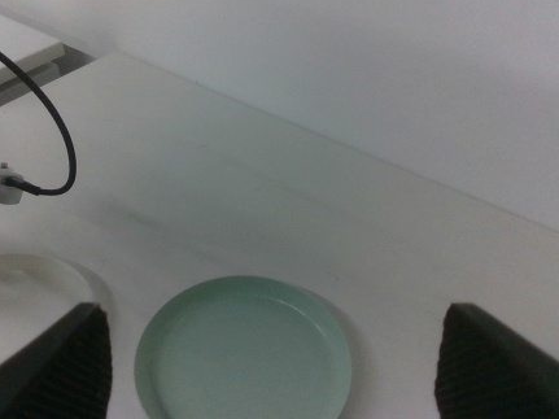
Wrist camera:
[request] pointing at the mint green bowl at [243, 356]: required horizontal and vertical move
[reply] left: 1.2 centimetres, down: 25.5 centimetres
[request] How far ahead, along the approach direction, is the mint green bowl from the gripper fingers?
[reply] 33.9 centimetres
